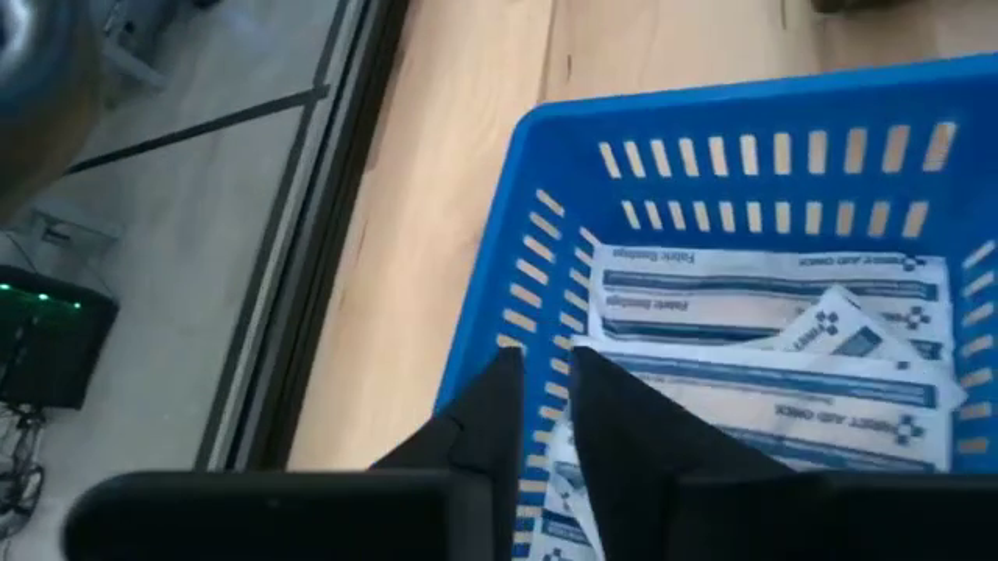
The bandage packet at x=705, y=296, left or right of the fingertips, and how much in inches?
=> 1.9 right
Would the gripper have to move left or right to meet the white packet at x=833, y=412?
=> right
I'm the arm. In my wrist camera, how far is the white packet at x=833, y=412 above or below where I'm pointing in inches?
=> 0.5 down
